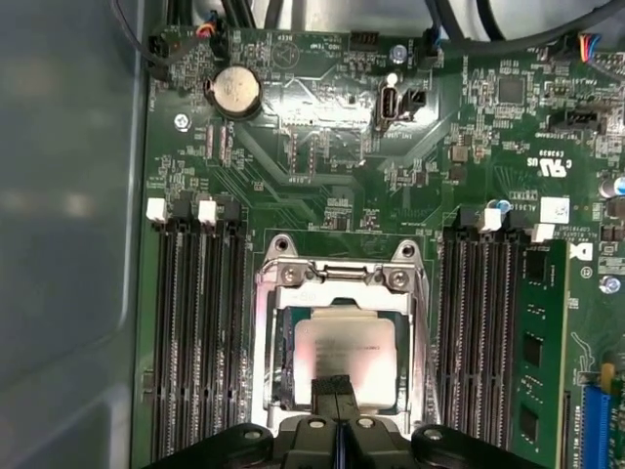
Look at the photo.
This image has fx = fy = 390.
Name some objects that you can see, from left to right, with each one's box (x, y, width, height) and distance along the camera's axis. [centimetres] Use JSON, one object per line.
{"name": "black cable", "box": [109, 0, 91, 66], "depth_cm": 14.1}
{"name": "green motherboard", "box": [132, 29, 493, 439], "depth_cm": 17.3}
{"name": "black RAM slot", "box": [151, 232, 25, 228], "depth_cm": 16.7}
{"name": "black RAM slot", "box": [176, 233, 23, 216], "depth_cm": 16.8}
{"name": "black RAM slot", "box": [199, 231, 24, 208], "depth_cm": 16.9}
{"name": "silver coin cell battery", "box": [205, 65, 57, 55], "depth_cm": 16.6}
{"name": "black RAM slot", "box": [222, 227, 23, 200], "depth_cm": 16.9}
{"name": "black RAM slot", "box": [437, 230, 84, 218], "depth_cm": 16.9}
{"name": "black cable", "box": [449, 0, 176, 56], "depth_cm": 16.1}

